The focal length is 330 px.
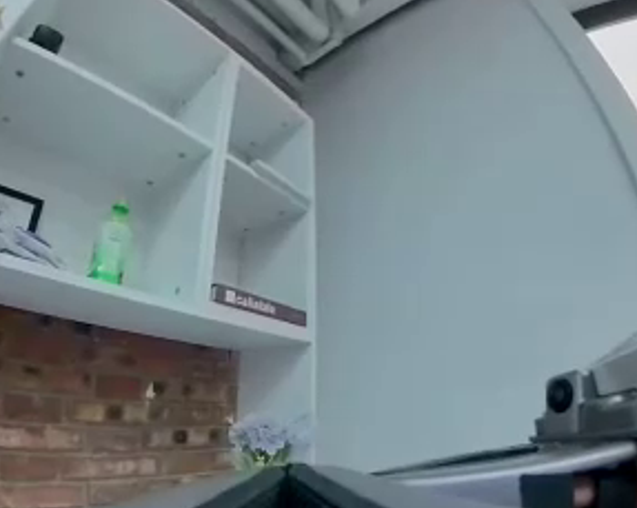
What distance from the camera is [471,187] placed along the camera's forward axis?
98.1cm

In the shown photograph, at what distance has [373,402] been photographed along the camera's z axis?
908 mm

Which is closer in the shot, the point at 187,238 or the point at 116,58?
the point at 187,238

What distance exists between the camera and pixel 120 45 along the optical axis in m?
0.666

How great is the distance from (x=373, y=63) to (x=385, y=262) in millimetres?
956

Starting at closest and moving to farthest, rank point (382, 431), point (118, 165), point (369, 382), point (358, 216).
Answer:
point (118, 165) → point (382, 431) → point (369, 382) → point (358, 216)

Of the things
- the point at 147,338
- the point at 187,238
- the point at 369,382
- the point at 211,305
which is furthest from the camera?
the point at 369,382

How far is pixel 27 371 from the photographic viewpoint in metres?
0.467

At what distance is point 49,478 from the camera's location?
0.425 meters

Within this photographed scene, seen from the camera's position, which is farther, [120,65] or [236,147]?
[236,147]

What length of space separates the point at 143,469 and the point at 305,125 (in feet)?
3.257

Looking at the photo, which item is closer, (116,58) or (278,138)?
(116,58)

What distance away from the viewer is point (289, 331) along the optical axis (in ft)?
2.142

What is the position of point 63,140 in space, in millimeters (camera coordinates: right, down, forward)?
(-480, -236, 534)

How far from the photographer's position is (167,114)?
0.824 meters

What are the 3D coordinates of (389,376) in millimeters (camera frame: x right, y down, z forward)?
(210, 347, 915)

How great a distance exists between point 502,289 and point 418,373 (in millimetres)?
319

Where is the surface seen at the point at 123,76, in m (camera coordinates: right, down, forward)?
(-0.479, -0.469, 0.733)

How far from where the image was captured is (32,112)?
456 millimetres

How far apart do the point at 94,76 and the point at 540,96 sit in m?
1.171

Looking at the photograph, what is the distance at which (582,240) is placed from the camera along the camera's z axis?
0.748 m

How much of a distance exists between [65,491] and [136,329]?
366mm

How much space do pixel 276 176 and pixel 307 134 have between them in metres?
0.294
